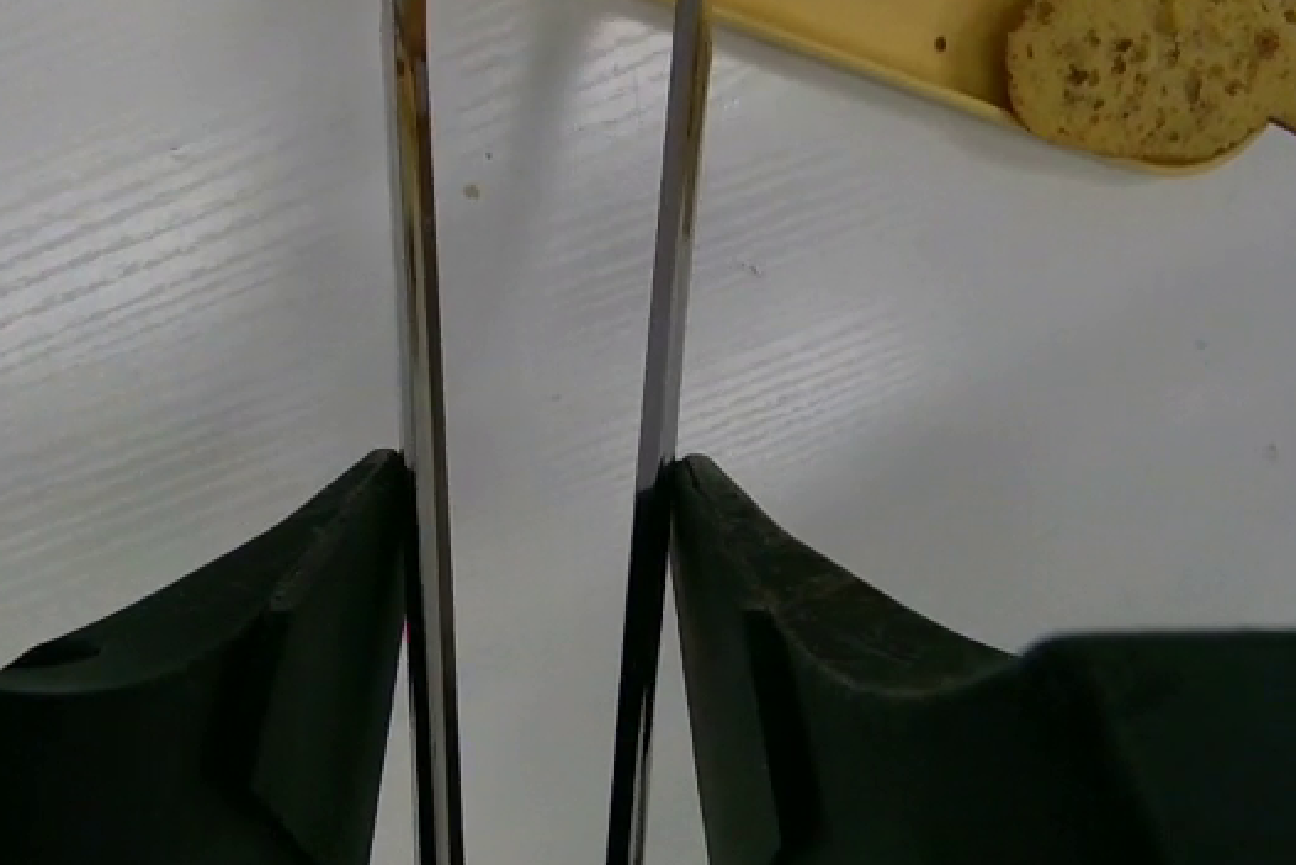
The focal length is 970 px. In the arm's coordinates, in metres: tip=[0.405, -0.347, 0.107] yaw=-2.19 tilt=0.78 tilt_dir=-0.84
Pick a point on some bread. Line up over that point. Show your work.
Bread: pixel (1196, 25)
Going straight down, the gripper lands at: (481, 382)
Gap right in the picture ≈ 0.165 m
Gap up in the picture ≈ 0.083 m
Picture right, in the arm's axes = (cos(yaw), sin(yaw)) = (cos(-2.19), sin(-2.19)) = (-0.580, -0.814)
Picture up, in the arm's axes = (-sin(yaw), cos(yaw)) = (0.814, -0.580)
Move = gap right × picture right + gap up × picture up = 0.165 × (-0.580, -0.814) + 0.083 × (0.814, -0.580) = (-0.028, -0.182) m
Goal = tip + move = (0.405, -0.347) + (-0.028, -0.182) = (0.377, -0.529) m
Distance to move = √((-0.028)² + (-0.182)²) = 0.184 m
Already lined up (within 0.02 m)? 0.184 ≥ 0.02, so no
